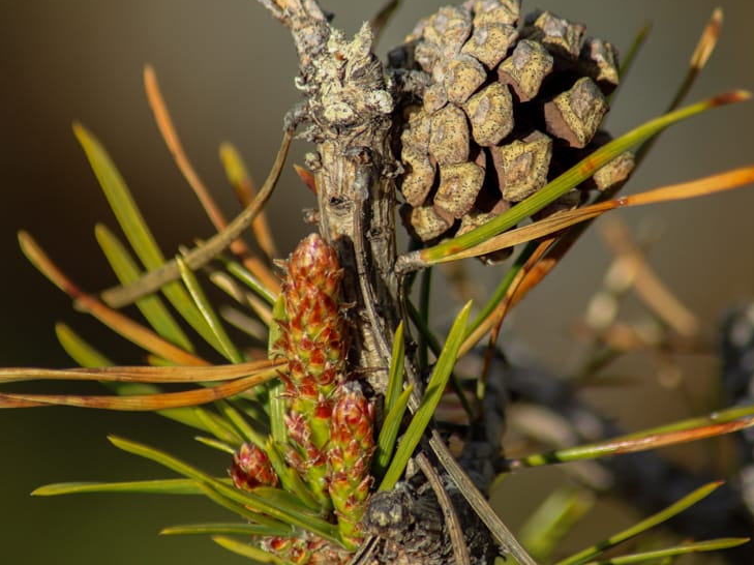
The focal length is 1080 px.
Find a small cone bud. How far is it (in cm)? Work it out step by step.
Location: (351, 461)
Endpoints: (349, 545), (353, 382)
Span in pixels = √((353 − 349)² + (545 − 382)²) = 163 px
Physical span ≈ 1.9 cm
Depth = focal length × physical span ÷ span in pixels = 1080 × 1.9 ÷ 163 = 12.6 cm
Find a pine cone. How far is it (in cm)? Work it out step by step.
Location: (492, 110)
Endpoints: (403, 219), (565, 21)
Span in pixels = √((565 − 403)² + (219 − 21)²) = 256 px
Physical span ≈ 3.2 cm
Depth = focal length × physical span ÷ span in pixels = 1080 × 3.2 ÷ 256 = 13.5 cm
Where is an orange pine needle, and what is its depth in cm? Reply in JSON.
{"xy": [625, 202], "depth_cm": 13.0}
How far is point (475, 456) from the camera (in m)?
0.144
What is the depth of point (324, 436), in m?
0.128
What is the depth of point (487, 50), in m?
0.132
